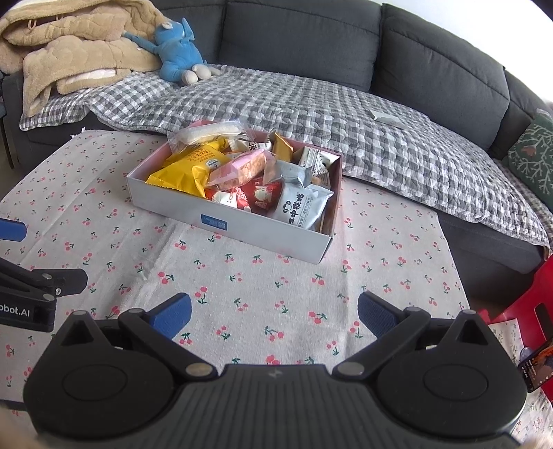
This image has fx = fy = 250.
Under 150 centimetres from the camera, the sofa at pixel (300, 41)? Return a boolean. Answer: true
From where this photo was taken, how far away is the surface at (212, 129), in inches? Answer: about 12.9 inches
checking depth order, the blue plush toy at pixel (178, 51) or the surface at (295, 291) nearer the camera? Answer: the surface at (295, 291)
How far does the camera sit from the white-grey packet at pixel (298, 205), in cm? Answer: about 28.2 centimetres
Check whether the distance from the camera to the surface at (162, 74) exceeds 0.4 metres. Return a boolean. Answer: true
